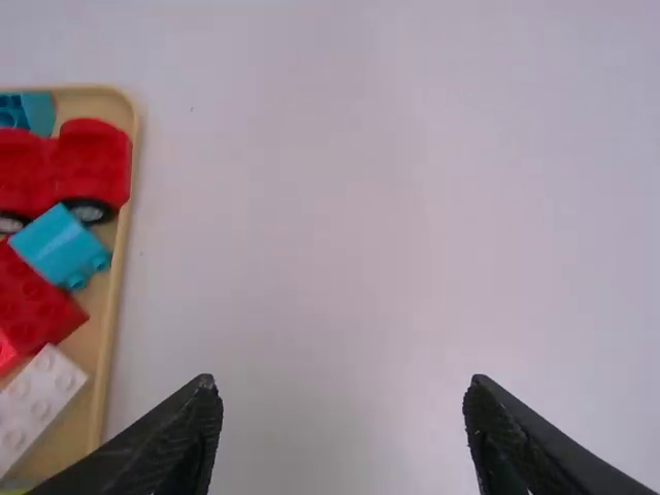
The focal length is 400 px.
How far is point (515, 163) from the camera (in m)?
0.273
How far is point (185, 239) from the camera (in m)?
0.249
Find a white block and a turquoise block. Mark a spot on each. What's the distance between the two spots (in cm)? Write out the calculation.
White block: pixel (40, 400), depth ≈ 20.6 cm
Turquoise block: pixel (57, 246), depth ≈ 21.5 cm
Difference across the image ≈ 7.9 cm
Depth difference = 21.5 - 20.6 = 0.9 cm
Total distance = √(difference across the image² + depth difference²) = √(7.9² + 0.9²) = 8.0 cm
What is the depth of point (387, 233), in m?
0.253
